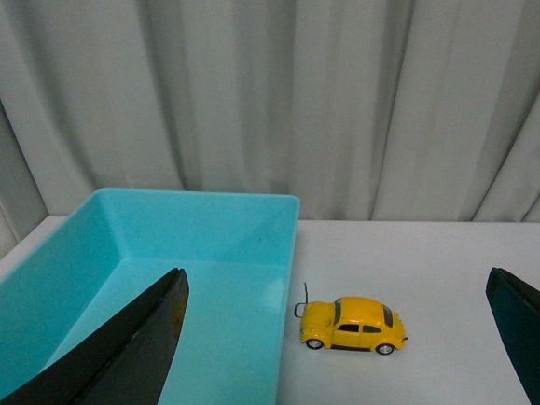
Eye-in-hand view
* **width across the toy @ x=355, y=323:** 2 inches
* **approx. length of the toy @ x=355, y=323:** 4 inches
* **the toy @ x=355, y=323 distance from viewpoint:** 14 inches
